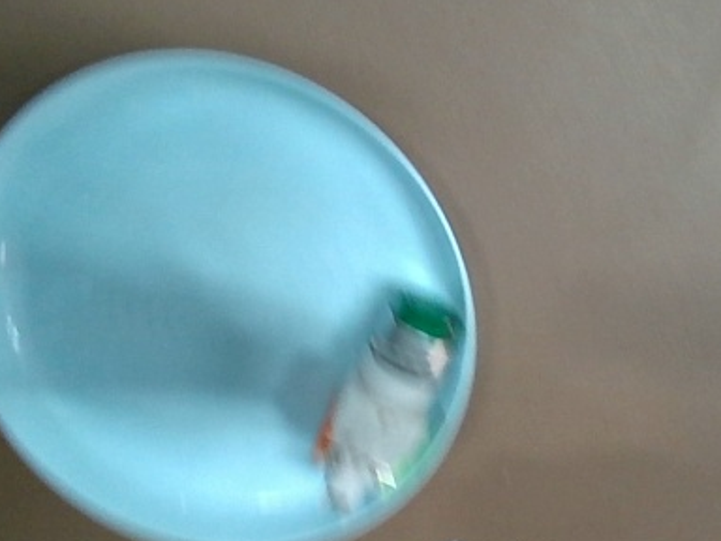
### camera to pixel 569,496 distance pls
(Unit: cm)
Roughly 28.2 cm from the viewpoint.

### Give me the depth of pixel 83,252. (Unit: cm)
Close to 27.5 cm.

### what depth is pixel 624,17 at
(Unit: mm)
I'd say 235 mm.

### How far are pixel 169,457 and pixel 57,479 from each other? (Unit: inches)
Looks like 1.7 in.

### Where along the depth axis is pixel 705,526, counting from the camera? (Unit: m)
I'd say 0.278 m.

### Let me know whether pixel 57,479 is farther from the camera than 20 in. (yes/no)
No

